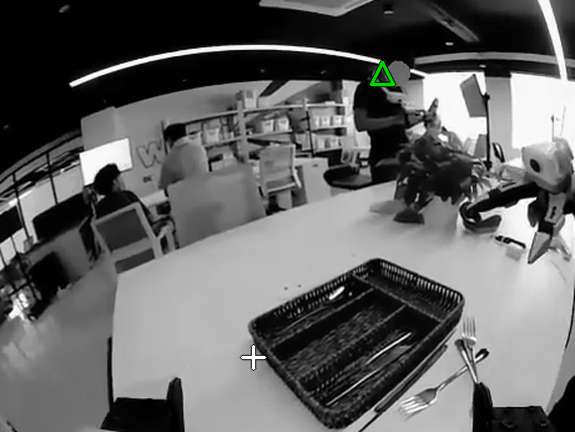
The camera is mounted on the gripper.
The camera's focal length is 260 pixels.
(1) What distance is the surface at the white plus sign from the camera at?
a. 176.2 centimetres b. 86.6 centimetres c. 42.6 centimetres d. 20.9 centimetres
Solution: c
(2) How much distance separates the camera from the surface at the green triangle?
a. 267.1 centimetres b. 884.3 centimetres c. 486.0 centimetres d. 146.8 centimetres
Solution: d
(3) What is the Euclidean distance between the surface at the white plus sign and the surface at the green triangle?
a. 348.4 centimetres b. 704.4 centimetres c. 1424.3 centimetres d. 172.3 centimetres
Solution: d
